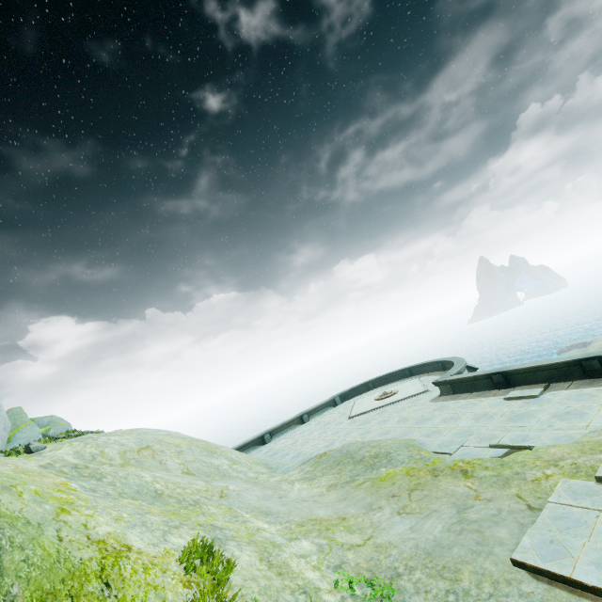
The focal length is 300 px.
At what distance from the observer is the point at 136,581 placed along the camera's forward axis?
4.38 m

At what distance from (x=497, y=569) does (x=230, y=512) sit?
602cm

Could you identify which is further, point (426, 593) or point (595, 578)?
point (426, 593)

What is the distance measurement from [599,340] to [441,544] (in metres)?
59.7

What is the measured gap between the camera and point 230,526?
6.97 m

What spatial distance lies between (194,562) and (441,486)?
237 inches

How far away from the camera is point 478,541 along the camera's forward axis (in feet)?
18.0

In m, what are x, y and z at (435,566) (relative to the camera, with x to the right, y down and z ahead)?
(2.35, 4.66, 5.28)

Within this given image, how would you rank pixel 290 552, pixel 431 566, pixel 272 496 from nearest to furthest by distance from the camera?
1. pixel 431 566
2. pixel 290 552
3. pixel 272 496

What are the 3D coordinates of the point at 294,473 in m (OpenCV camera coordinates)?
(-0.28, 7.83, 13.65)

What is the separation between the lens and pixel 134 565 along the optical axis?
15.0 ft

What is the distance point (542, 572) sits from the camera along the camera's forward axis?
14.4 feet

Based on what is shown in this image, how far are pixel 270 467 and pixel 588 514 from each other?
14544mm

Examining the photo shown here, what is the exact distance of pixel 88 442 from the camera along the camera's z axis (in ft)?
41.7

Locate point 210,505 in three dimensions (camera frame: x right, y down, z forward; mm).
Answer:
(-2395, 5398, 7941)

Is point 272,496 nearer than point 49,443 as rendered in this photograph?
Yes

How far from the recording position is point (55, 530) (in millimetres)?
4438

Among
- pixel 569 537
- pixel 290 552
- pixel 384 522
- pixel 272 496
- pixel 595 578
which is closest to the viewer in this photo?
pixel 595 578

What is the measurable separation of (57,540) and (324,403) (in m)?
24.0

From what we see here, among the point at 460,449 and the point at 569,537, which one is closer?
the point at 569,537

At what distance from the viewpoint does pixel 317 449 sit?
55.7ft

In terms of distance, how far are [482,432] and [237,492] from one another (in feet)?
28.5

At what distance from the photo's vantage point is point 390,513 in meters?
7.37
